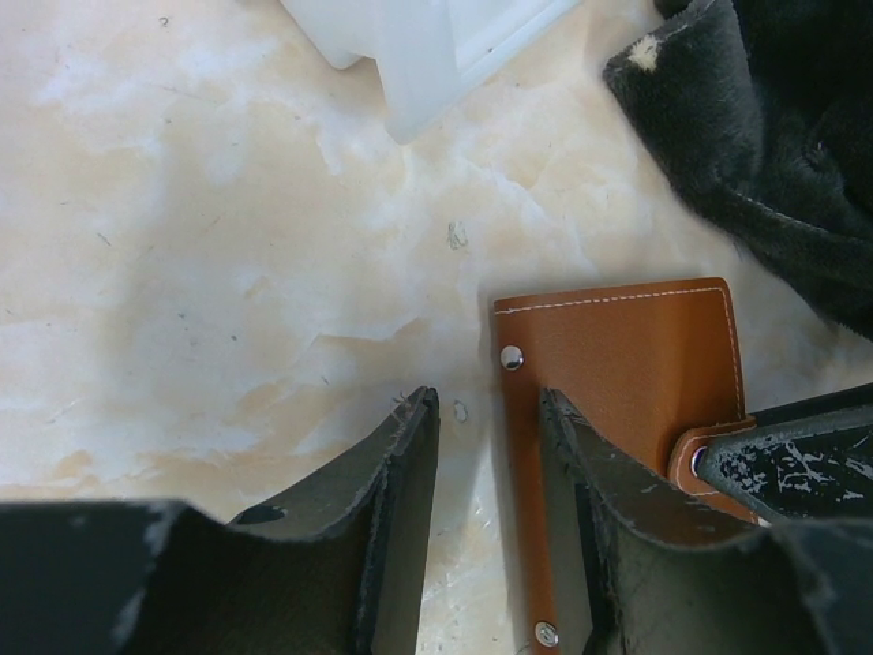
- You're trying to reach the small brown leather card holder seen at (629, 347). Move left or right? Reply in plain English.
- In this image, the small brown leather card holder sits on the gripper's right.
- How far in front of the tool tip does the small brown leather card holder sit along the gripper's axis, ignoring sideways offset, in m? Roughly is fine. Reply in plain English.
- Ignoring sideways offset, the small brown leather card holder is ahead of the fingertips along the tool axis by 0.02 m.
